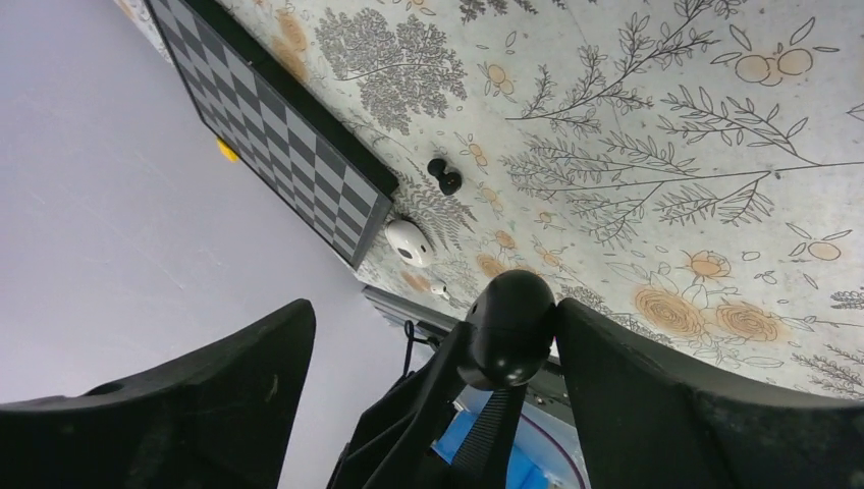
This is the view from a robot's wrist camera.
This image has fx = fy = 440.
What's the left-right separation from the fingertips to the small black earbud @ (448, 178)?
0.009 meters to the right.
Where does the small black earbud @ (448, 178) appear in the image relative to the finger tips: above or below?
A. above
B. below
A.
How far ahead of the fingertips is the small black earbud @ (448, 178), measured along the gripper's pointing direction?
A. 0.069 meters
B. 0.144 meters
B.
